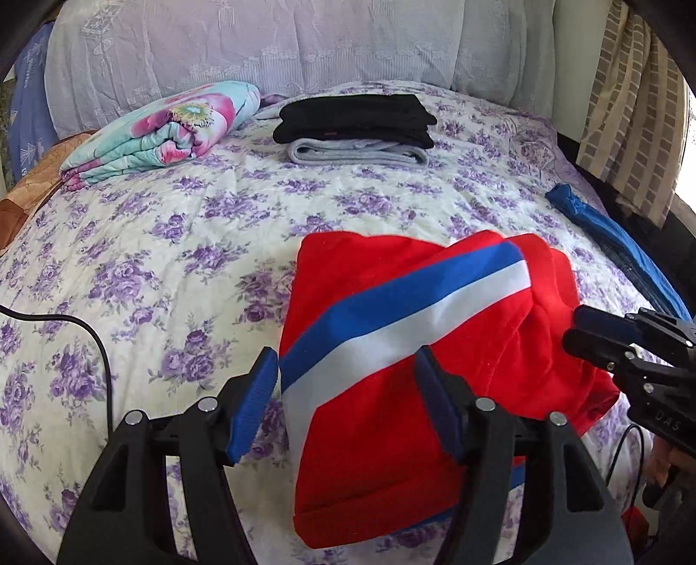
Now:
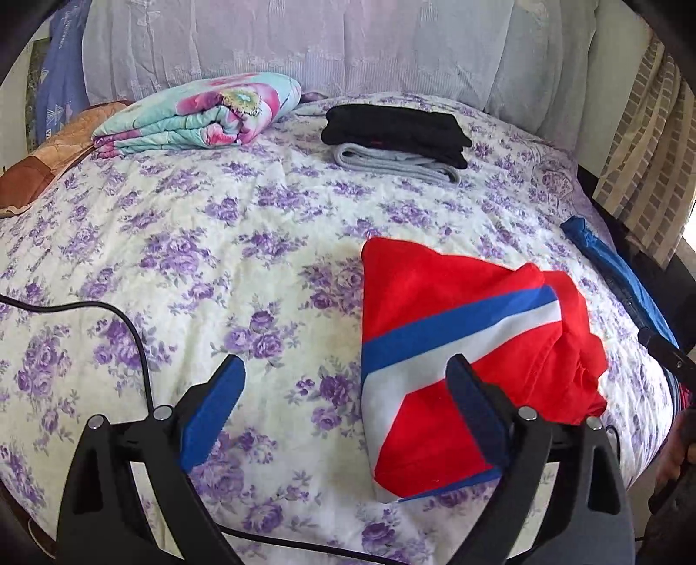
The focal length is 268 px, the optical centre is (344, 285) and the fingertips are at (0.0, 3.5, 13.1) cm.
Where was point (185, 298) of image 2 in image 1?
[126, 324]
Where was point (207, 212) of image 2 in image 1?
[153, 233]
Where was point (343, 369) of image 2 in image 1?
[275, 389]
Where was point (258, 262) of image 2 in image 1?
[196, 277]
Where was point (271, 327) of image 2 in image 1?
[205, 347]
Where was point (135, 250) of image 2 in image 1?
[87, 281]
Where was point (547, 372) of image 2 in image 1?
[518, 355]
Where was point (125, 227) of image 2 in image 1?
[81, 259]
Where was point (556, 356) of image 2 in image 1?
[528, 334]
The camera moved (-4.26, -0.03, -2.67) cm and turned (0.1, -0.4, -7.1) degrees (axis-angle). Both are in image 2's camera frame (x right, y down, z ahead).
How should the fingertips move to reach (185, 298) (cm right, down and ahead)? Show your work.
In image 1: (126, 324)
Lens distortion: too large to triangulate
Depth by eye ~ 17.3 cm
Right of the camera ~ -11.8 cm
Down from the camera ~ 0.9 cm
Offset = (right, down, depth) - fingertips = (-11.8, 0.9, 17.3) - (0.0, 3.5, 13.1) = (-11.8, -2.6, 4.2) cm
Would closing now pinch that exact spot? no
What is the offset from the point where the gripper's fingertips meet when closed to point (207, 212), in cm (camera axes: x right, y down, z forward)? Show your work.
In image 1: (153, 233)
Lens distortion: too large to triangulate
Depth by eye ~ 24.9 cm
Right of the camera ~ -14.5 cm
Down from the camera ~ -7.7 cm
Offset = (right, down, depth) - fingertips = (-14.5, -7.7, 24.9) - (0.0, 3.5, 13.1) = (-14.5, -11.2, 11.8) cm
Would closing now pinch that exact spot? no
